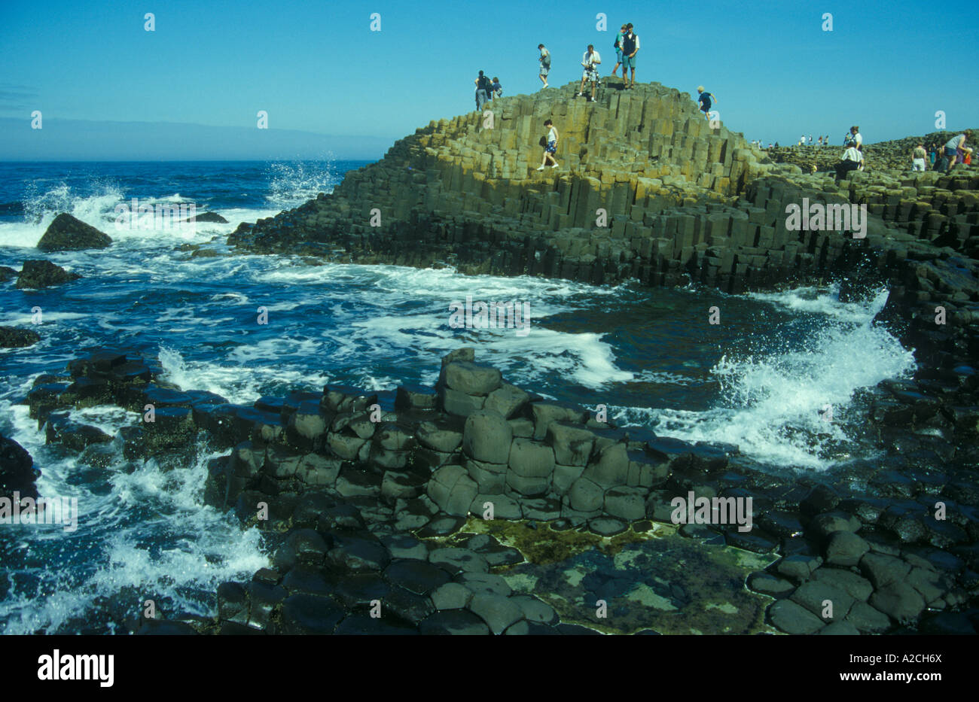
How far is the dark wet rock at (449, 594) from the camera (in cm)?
565.6
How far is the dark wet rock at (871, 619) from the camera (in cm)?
565.2
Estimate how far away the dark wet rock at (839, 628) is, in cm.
546.1
